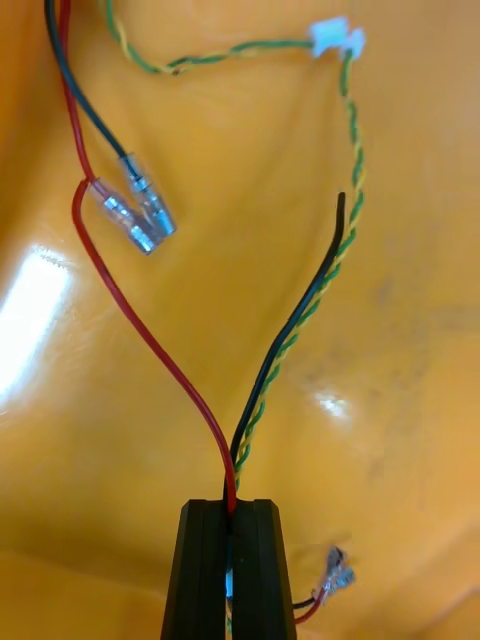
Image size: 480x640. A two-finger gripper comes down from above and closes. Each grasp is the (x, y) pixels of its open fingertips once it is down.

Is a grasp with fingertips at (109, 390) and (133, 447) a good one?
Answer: No

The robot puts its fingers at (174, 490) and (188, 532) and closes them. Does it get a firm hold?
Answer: No

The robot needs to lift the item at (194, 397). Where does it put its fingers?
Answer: [[175, 444], [246, 387]]

